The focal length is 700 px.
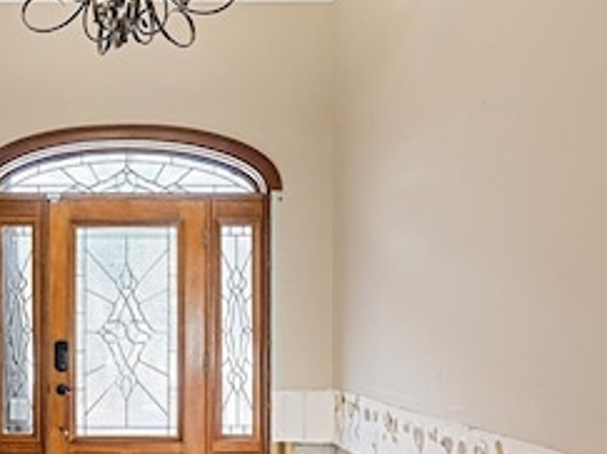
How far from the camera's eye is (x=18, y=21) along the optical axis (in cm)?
425

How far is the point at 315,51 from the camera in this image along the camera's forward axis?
466 centimetres

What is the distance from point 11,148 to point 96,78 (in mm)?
672

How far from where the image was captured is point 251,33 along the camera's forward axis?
458 centimetres

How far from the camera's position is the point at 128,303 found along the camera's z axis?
13.8ft

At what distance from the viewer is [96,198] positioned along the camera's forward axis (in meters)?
4.24

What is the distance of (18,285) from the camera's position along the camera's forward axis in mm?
4098

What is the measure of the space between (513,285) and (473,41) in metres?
0.93

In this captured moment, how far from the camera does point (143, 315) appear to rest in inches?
167

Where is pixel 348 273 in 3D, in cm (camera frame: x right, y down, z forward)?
(22, 28, 422)

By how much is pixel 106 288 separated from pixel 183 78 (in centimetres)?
137

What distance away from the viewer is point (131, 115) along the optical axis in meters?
4.31

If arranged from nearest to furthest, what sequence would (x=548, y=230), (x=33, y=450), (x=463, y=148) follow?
(x=548, y=230)
(x=463, y=148)
(x=33, y=450)

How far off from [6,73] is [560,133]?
3202 mm

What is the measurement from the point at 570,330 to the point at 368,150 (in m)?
1.92

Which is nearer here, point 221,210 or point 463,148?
point 463,148

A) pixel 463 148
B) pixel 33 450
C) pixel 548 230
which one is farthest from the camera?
pixel 33 450

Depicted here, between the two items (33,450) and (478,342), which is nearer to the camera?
(478,342)

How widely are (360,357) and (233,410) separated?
924 mm

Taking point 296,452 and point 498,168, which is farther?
point 296,452

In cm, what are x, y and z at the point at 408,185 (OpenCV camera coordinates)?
(43, -16, 343)

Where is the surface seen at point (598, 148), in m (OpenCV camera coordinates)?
(0.76, -0.19, 2.21)

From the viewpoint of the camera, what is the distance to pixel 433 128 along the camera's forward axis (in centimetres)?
320
